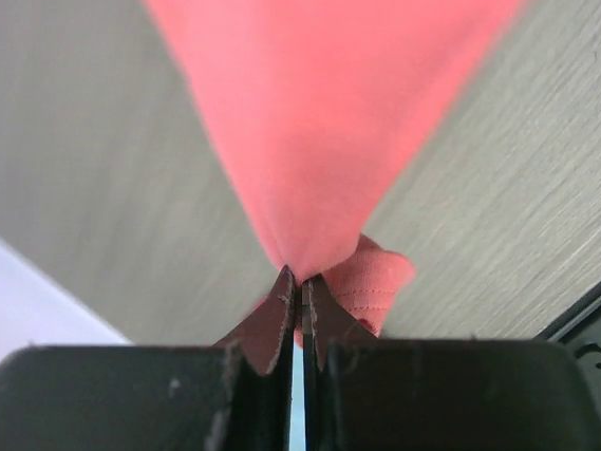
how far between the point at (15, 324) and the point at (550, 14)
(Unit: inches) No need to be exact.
Around 25in, point to point.
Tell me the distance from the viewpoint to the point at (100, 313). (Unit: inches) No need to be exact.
It's roughly 21in from the lens.
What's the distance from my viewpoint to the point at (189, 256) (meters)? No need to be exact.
It's about 0.45m away.
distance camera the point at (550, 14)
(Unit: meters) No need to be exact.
About 0.27m from the camera.
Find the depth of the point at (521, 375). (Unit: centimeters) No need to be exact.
Estimated at 3cm.
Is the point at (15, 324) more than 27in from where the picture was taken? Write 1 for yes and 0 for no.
0
